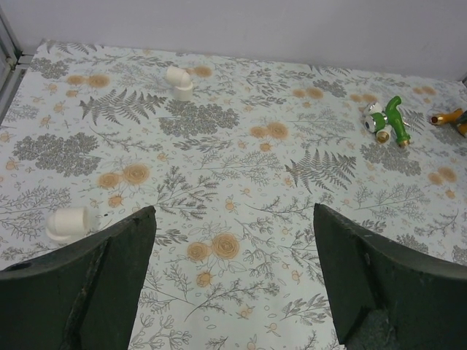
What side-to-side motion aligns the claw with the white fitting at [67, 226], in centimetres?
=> Left: 19.7 centimetres
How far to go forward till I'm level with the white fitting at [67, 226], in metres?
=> Around 0.089 metres
